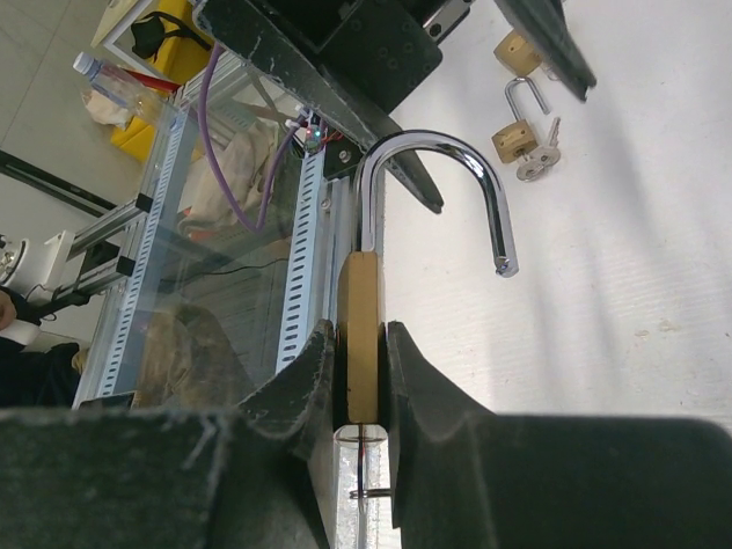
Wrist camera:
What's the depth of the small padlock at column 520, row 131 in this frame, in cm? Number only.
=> 35.8
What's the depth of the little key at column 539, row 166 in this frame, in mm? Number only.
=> 344
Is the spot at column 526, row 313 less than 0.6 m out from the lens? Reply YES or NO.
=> YES.
